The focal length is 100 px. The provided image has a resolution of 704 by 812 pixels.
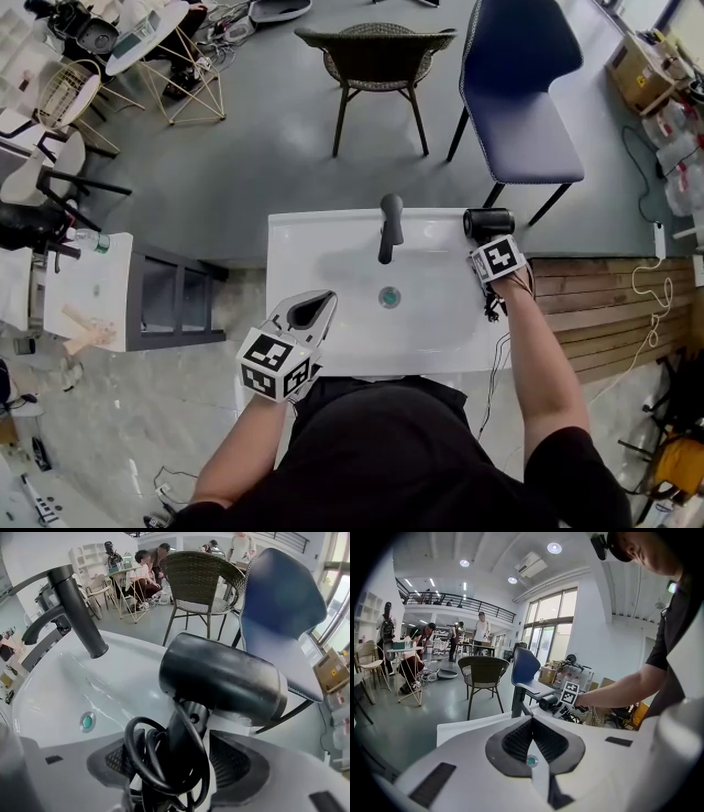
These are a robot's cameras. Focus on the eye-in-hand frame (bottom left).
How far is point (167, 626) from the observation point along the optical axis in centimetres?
120.6

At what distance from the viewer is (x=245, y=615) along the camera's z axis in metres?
0.411

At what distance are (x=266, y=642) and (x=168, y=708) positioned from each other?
0.421 meters

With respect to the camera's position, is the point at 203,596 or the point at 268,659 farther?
the point at 203,596

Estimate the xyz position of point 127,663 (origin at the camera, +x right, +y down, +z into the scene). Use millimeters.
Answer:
(-84, -17, 175)

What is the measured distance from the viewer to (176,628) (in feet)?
3.834

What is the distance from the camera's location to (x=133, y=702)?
0.144 metres

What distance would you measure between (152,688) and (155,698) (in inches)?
0.62

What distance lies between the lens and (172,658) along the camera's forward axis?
9.1 cm

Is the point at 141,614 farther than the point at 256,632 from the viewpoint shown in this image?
Yes

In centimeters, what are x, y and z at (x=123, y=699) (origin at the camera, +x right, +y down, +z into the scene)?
(-8.2, 4.2, 15.0)

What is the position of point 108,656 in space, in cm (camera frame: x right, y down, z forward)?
(-13.4, -3.2, 18.8)

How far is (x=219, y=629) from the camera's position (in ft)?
3.854

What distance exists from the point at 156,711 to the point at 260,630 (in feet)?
1.676

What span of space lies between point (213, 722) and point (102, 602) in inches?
127.85

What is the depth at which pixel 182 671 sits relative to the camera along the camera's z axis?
8.7 cm

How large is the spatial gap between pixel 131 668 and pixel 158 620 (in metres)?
1.334

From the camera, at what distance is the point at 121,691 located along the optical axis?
15.1 centimetres

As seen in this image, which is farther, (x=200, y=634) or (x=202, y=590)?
(x=200, y=634)

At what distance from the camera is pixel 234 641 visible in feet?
1.672

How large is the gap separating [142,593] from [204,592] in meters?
1.485

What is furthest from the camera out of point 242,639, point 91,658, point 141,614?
point 141,614

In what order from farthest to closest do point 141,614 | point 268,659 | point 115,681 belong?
1. point 141,614
2. point 268,659
3. point 115,681
